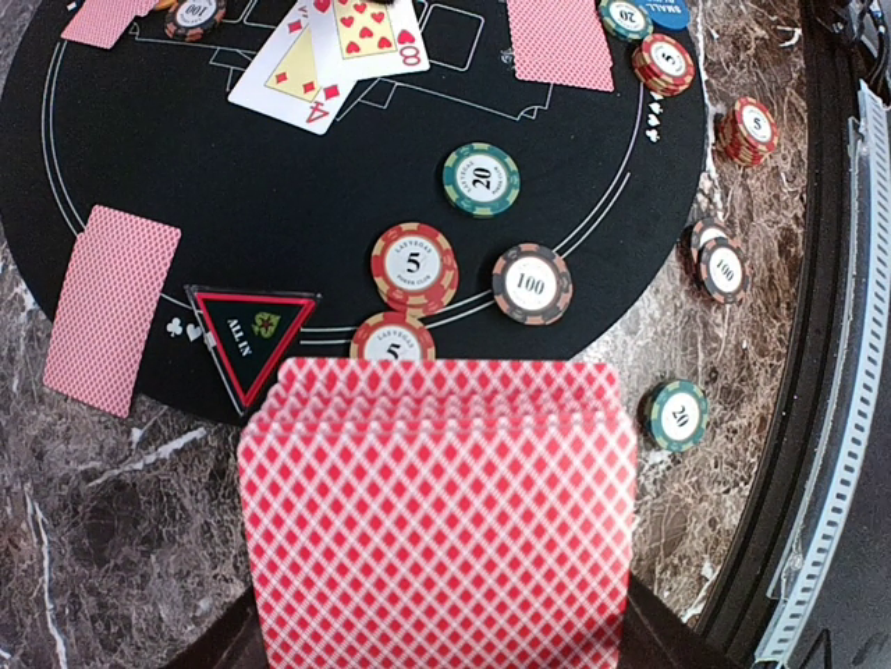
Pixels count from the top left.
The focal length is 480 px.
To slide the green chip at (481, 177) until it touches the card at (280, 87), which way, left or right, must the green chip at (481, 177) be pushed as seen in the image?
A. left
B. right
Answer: A
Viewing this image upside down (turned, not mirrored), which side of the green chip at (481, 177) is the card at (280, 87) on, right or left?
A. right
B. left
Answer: A
